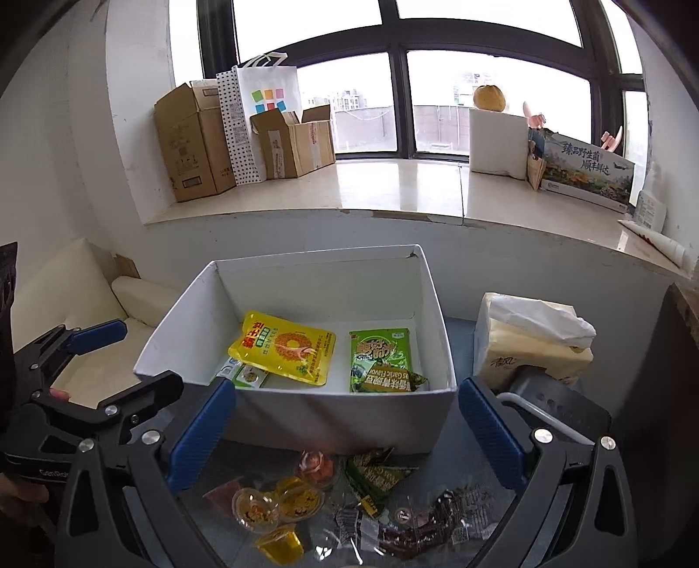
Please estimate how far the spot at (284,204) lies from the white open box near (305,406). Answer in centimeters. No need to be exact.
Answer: 42 centimeters
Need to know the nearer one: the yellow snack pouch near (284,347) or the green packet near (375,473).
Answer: The green packet is the nearer one.
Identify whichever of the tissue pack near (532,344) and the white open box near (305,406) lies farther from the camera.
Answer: The tissue pack, I'd say.
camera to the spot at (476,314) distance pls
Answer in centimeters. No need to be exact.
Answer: The camera is 43 centimeters from the spot at (476,314).
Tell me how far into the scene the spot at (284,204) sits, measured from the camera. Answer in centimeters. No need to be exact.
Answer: Depth: 49 centimeters.
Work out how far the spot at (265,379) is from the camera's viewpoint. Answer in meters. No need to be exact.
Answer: I'd say 0.32 meters.
